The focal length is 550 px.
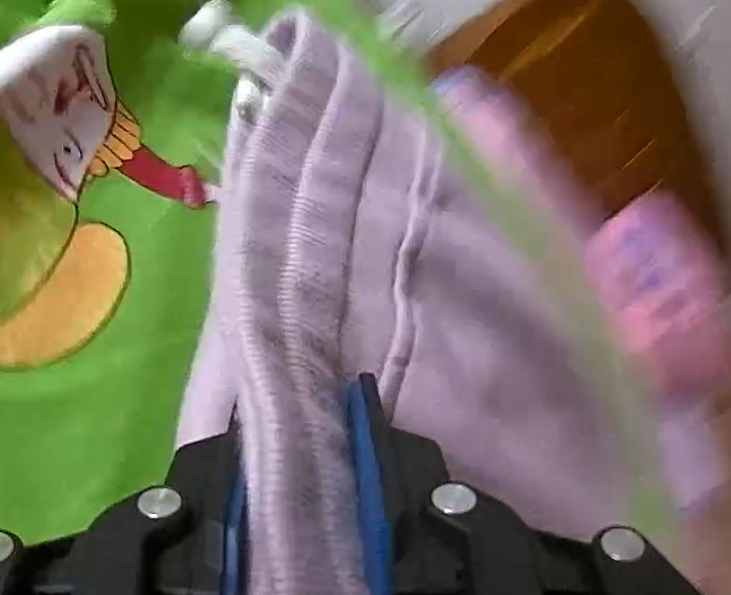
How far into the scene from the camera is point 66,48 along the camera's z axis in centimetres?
14.2

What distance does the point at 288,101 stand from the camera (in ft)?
0.502

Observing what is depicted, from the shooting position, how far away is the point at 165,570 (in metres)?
0.068

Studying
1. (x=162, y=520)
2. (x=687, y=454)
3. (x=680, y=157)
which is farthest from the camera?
(x=680, y=157)

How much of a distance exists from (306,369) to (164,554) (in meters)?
0.050

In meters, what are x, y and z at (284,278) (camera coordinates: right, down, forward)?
(-0.018, -0.004, 0.125)

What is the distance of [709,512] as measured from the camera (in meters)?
1.602

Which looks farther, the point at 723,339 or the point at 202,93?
the point at 723,339

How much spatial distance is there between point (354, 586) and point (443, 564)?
0.020 m

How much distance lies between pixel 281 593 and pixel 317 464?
1.03 inches

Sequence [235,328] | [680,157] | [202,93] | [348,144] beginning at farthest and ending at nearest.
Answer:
[680,157], [202,93], [348,144], [235,328]

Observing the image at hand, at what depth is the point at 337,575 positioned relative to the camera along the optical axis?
8.5 centimetres

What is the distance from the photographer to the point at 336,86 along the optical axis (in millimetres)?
168

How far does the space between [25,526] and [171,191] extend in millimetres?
113

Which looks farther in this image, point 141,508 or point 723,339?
point 723,339

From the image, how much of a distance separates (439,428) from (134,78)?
5.92 inches

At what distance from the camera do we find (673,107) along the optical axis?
1.569m

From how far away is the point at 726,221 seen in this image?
198.4cm

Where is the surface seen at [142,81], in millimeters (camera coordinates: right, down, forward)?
(-78, -76, 175)

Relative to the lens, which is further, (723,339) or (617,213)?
(617,213)

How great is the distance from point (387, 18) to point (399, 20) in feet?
0.115

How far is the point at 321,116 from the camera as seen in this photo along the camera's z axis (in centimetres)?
15.9

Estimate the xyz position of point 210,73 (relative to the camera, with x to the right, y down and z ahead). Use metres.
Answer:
(-0.062, -0.091, 0.208)
